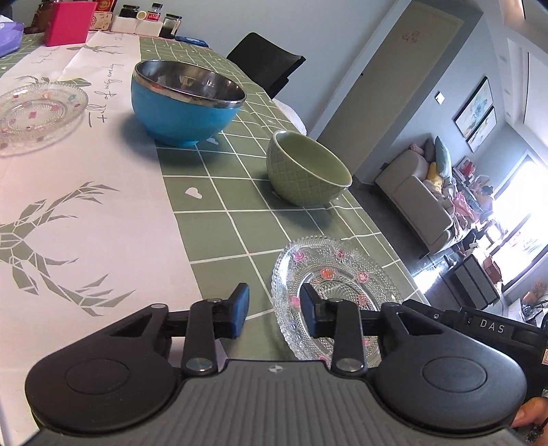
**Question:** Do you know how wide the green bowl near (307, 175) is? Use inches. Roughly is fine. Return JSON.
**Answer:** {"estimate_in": 3}

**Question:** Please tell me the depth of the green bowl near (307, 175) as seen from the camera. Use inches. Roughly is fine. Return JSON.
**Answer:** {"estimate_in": 9}

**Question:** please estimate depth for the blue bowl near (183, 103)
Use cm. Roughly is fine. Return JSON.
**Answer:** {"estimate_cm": 19}

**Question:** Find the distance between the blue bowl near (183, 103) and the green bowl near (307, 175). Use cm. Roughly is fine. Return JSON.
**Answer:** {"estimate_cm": 13}

